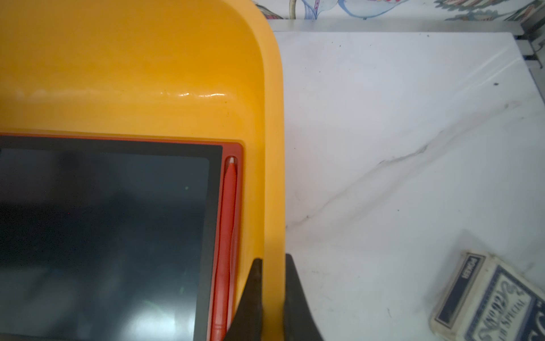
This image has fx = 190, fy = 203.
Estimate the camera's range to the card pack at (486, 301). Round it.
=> 13 centimetres
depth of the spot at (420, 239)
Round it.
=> 15 centimetres
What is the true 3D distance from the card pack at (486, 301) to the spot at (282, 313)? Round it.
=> 16 centimetres
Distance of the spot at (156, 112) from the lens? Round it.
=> 16 centimetres
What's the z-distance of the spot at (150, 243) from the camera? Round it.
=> 14 centimetres
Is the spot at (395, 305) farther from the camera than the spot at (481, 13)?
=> No
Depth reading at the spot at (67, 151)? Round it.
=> 15 centimetres
